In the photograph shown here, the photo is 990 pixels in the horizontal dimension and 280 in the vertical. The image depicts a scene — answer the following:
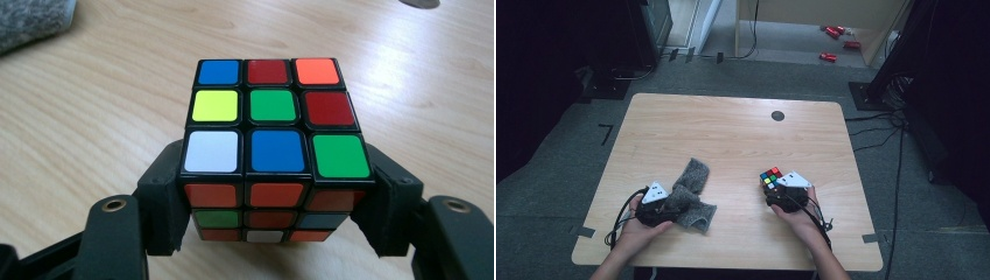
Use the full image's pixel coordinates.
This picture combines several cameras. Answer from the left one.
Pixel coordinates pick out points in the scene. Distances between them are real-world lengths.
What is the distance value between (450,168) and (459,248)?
0.432 feet

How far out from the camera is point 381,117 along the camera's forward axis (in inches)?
6.80

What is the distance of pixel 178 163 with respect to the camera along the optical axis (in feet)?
0.257

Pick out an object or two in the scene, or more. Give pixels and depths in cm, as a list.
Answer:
- multicoloured puzzle cube (274, 117): 8.0 cm

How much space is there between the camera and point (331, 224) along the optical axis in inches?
3.44

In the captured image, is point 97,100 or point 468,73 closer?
point 97,100

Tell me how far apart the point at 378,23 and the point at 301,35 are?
0.272 feet

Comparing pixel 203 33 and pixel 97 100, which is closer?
pixel 97 100

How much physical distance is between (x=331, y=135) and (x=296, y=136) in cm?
1.1

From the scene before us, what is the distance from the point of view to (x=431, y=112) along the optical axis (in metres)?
0.178

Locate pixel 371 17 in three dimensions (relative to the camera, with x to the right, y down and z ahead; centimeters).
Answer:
(12.1, -11.8, 24.4)

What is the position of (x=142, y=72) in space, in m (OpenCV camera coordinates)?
(-0.075, -0.049, 0.183)

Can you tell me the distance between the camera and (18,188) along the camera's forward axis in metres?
0.130

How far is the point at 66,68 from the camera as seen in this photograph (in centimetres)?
18.1

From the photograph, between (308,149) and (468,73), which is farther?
(468,73)

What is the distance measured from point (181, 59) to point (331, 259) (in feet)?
0.541

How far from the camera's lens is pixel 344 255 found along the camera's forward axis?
0.121 m

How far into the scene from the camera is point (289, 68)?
0.306 ft
